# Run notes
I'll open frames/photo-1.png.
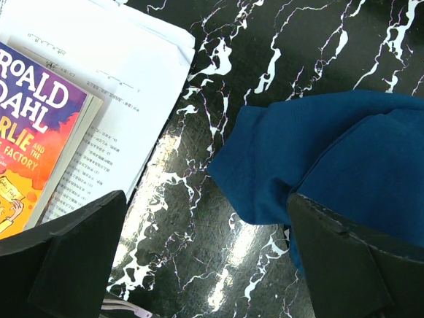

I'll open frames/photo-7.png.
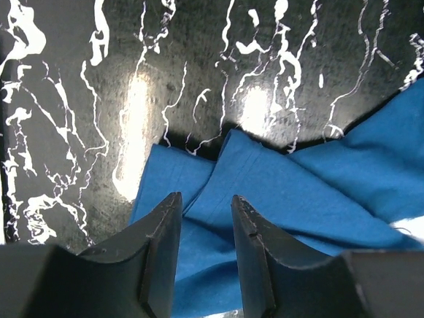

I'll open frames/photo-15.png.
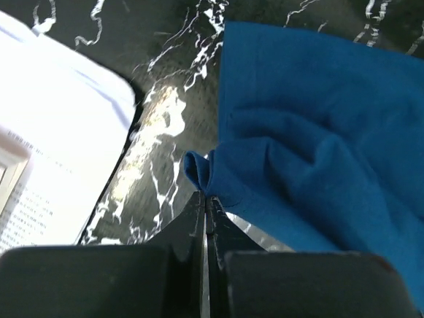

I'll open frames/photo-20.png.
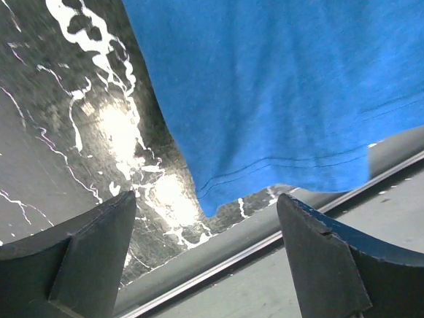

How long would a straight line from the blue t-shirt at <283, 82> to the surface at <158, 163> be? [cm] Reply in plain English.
About 10.4 cm, straight-line.
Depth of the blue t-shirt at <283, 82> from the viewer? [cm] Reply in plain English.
It's about 17.5 cm away.
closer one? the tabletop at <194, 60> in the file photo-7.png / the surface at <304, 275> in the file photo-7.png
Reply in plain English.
The surface at <304, 275> in the file photo-7.png is closer to the camera.
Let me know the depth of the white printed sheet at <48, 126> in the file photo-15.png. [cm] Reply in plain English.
That's 24.3 cm.
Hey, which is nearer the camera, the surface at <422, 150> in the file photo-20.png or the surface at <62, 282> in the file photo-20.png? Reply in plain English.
The closer one is the surface at <62, 282> in the file photo-20.png.
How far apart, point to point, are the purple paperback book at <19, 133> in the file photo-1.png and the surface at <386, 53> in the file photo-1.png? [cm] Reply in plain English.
The distance is about 38.8 cm.
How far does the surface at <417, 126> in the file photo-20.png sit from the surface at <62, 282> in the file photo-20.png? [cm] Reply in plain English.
Close to 24.3 cm.
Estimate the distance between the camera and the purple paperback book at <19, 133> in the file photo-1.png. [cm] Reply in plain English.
Estimated at 28.0 cm.
